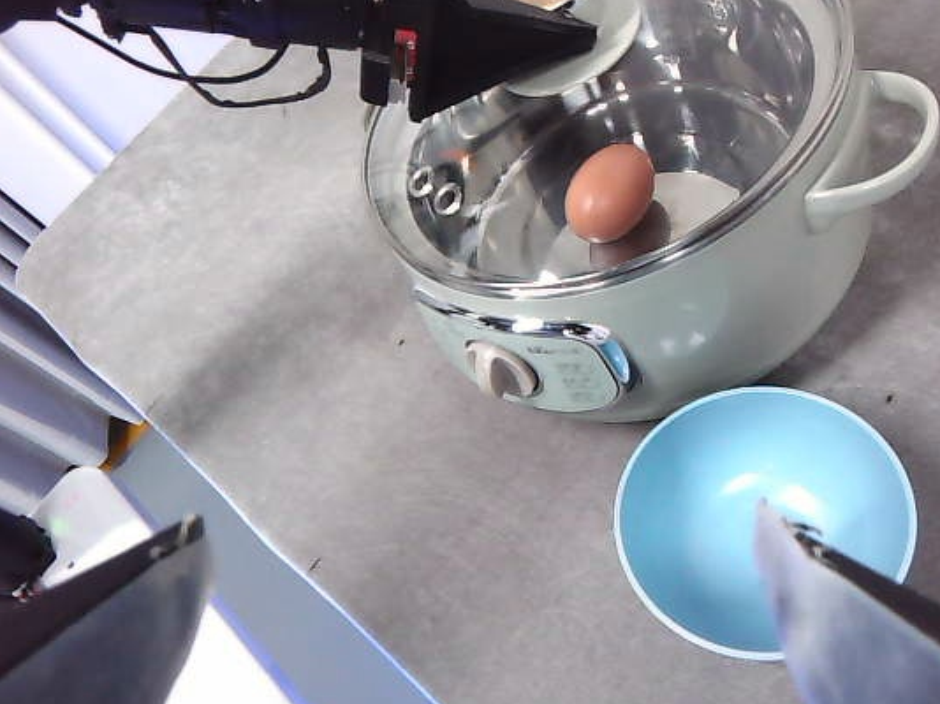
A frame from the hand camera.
[request] If the image is revealed gradually from the bottom up, which of the brown egg at <609, 189> or the lid appears last?
A: the brown egg B: the lid
[reply] B
[request] If the camera pans right, does the plate at <743, 495> leave the frame later or earlier than whatever is at the centre right now?
A: earlier B: later
[reply] B
[request] Is the part of the plate at <743, 495> lost if only the left half of the frame is kept?
A: no B: yes
[reply] B
[request] If a right-to-left scan line sweeps across the photo, does it pass the gripper before or after the steamer?
A: after B: before
[reply] A
